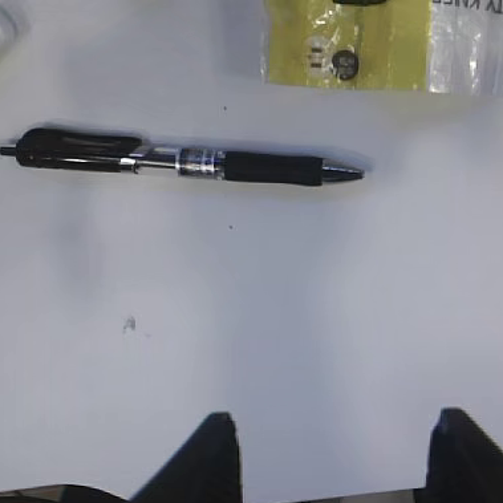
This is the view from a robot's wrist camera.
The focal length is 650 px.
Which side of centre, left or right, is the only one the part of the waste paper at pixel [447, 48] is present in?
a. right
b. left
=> a.
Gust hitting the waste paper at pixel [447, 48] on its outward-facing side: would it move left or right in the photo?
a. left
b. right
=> a.
